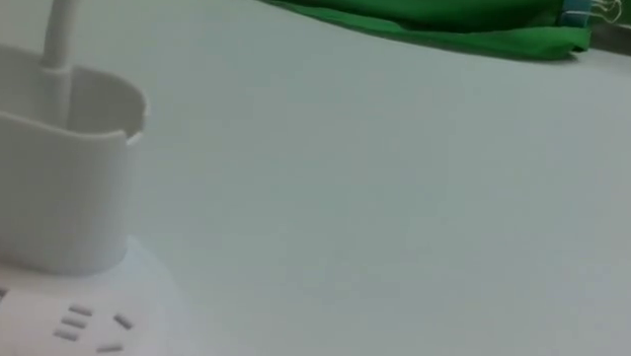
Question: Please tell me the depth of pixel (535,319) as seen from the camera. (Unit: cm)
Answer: Roughly 40.2 cm.

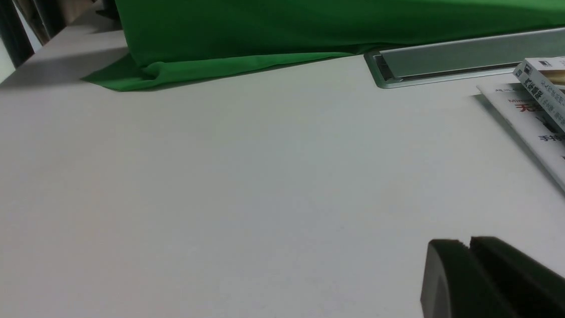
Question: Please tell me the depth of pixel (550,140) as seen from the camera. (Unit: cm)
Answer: Roughly 37.5 cm.

